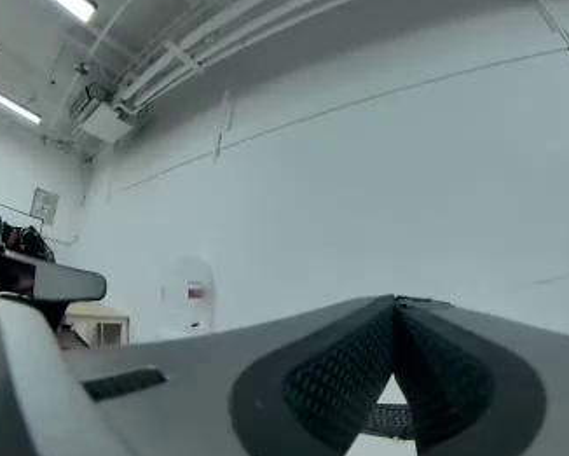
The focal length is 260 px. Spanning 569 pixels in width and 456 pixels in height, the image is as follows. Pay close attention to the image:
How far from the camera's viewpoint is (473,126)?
946 mm

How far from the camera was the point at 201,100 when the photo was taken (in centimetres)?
280.4

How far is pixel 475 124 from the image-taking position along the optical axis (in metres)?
0.941

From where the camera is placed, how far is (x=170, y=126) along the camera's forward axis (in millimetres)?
3150

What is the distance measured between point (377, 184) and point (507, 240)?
67.1 centimetres

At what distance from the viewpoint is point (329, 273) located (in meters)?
1.361

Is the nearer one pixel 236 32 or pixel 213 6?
pixel 236 32

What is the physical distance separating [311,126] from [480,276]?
4.311 feet

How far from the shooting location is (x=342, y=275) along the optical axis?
1307 millimetres

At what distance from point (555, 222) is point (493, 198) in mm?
290

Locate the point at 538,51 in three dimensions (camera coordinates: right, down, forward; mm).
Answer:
(1244, -885, 712)

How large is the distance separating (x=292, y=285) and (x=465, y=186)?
103.3cm

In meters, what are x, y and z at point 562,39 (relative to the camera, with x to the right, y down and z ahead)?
(1.380, -0.956, 0.607)

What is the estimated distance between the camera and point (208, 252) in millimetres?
2057

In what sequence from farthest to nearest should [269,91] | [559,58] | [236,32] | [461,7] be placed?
[269,91]
[236,32]
[461,7]
[559,58]

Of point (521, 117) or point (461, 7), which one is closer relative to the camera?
point (521, 117)

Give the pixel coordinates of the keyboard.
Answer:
(388, 421)

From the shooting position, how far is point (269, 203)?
172.8 centimetres
